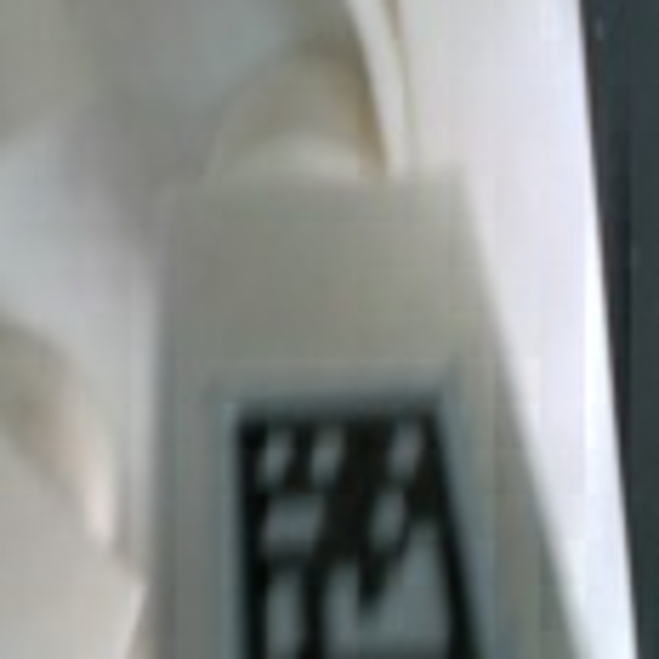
1. What's the depth of the point near x=326, y=531 in this frame?
approx. 7.9cm
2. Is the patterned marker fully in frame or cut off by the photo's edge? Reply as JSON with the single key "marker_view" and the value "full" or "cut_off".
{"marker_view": "cut_off"}
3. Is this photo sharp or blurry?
Blurry and low-resolution
4. Judging from the image, how far is point x=133, y=525 from the point near x=326, y=531?
approx. 8.6cm
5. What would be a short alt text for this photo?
Blurry close-up of a black-and-white square-patterned marker on a pale part
6. Of point x=269, y=406 and point x=377, y=36, which one is farther from the camera?
point x=377, y=36
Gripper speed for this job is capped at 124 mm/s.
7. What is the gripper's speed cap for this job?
124 mm/s
